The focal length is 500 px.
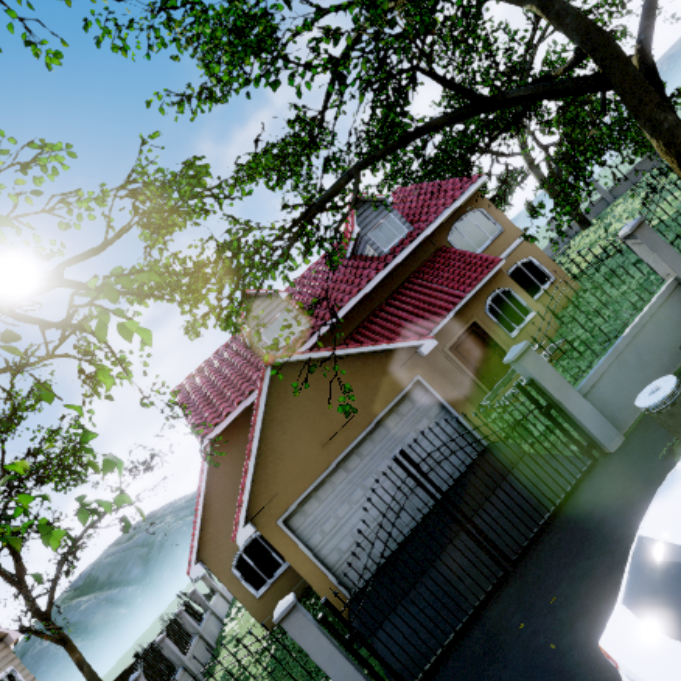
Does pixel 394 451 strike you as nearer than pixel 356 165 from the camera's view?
No

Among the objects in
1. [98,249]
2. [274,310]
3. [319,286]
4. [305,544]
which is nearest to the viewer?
[98,249]

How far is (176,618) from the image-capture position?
73.1ft

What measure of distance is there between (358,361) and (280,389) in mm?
2152

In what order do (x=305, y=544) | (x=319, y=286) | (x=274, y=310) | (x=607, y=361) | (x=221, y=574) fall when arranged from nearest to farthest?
(x=607, y=361) < (x=305, y=544) < (x=221, y=574) < (x=274, y=310) < (x=319, y=286)

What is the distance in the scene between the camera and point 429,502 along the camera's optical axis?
1264cm

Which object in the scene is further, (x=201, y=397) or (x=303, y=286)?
(x=303, y=286)

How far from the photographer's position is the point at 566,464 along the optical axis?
32.0 ft

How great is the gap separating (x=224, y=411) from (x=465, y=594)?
36.7 feet

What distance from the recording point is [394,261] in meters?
19.6

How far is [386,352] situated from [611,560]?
7.48 meters

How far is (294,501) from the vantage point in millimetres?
12201

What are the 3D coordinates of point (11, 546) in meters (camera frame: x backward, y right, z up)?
(-3.03, -1.99, -1.25)

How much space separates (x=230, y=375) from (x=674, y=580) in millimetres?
17370

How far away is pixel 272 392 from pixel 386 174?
594 cm

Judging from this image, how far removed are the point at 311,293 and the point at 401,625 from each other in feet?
48.1

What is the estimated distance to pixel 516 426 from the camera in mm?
13136

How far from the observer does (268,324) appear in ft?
62.9

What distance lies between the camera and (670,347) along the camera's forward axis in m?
9.51

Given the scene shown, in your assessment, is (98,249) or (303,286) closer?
(98,249)

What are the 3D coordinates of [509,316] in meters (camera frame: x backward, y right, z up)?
(-18.07, 6.15, 0.87)

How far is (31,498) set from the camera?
296 cm

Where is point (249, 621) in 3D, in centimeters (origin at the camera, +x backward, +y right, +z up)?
(-2103, -384, -1187)
